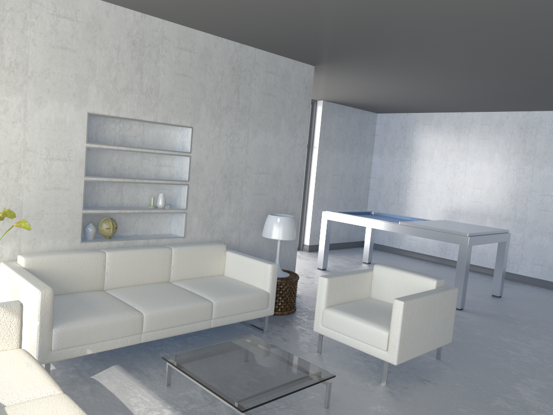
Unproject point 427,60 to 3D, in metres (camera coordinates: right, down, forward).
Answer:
(1.41, -1.37, 4.46)

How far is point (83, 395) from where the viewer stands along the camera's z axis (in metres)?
2.75

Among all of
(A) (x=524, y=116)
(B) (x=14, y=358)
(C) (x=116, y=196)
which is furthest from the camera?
(A) (x=524, y=116)

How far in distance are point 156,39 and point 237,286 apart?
2119mm

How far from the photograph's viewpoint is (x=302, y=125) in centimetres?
517

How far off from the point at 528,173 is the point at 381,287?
428 cm

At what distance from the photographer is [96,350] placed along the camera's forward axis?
2.97m

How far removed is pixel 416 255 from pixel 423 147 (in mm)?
1847

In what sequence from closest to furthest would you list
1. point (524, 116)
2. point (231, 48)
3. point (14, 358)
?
point (14, 358) < point (231, 48) < point (524, 116)

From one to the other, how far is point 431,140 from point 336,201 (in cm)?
189

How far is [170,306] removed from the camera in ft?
10.9

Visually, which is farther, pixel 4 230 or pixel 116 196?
pixel 116 196

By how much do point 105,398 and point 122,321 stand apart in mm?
482

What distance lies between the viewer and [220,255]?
14.1ft

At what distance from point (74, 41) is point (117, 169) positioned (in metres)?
1.05

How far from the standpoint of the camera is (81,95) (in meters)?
3.53

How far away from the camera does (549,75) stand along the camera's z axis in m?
4.65

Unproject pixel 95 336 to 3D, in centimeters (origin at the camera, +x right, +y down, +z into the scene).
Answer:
(-111, 79, 294)

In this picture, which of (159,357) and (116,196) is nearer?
(159,357)

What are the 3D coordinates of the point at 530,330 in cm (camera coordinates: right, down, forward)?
(253, 122, 476)

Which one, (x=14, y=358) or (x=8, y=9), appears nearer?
(x=14, y=358)

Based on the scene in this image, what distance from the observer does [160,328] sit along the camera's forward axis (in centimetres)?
326

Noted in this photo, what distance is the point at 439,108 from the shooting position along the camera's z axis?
297 inches
